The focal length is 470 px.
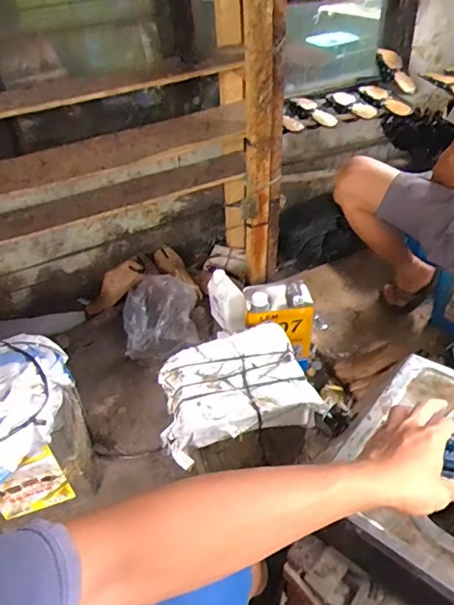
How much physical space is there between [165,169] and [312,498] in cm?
121.6

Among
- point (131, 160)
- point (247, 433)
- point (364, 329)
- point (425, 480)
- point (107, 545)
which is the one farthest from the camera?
point (364, 329)

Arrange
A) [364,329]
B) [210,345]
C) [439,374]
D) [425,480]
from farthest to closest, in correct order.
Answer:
[364,329]
[210,345]
[439,374]
[425,480]

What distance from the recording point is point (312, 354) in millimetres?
1330

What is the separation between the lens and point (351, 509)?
0.403 m

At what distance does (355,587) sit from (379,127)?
1.533 metres

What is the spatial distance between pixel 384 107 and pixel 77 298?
1.119 meters

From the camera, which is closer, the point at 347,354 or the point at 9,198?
the point at 9,198

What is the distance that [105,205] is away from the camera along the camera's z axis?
132.0 centimetres

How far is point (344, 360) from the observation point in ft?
4.206

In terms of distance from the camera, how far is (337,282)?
1.574 meters

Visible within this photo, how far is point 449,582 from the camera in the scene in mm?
458

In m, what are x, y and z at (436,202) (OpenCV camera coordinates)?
(0.492, -0.236, 1.093)

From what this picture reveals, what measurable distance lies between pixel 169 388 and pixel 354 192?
63.0 centimetres

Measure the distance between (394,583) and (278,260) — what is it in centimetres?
116.5

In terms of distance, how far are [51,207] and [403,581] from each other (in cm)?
119.2

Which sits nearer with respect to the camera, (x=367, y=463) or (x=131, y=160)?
(x=367, y=463)

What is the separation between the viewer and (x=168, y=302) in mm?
1445

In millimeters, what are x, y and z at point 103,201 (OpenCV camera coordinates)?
(-350, -285, 1316)

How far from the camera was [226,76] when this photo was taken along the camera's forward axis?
51.21 inches

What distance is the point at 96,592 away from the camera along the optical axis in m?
0.299

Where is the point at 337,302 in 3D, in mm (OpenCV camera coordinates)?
(357, -1, 1501)
